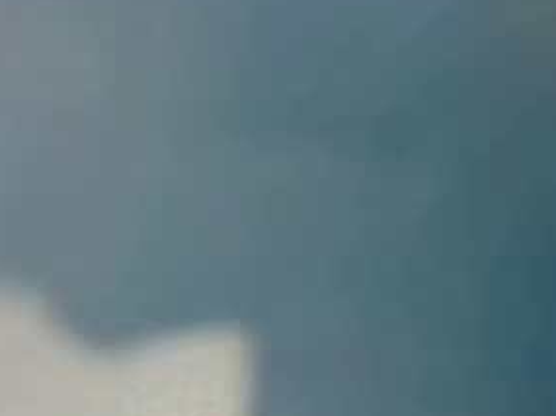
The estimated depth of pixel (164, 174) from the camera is 14.0 cm.
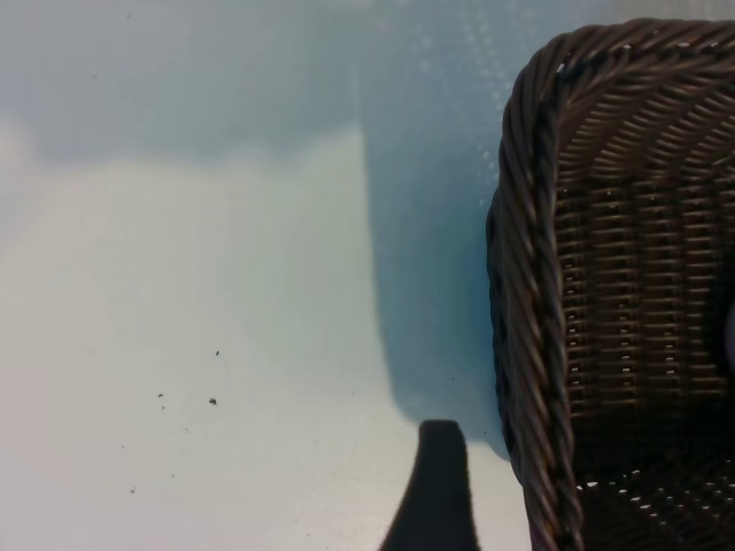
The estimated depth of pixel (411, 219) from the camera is 30.2 cm.
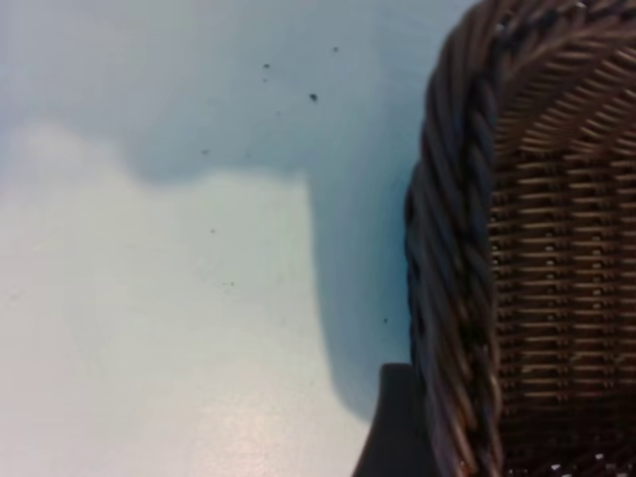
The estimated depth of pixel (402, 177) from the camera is 25.0 cm.
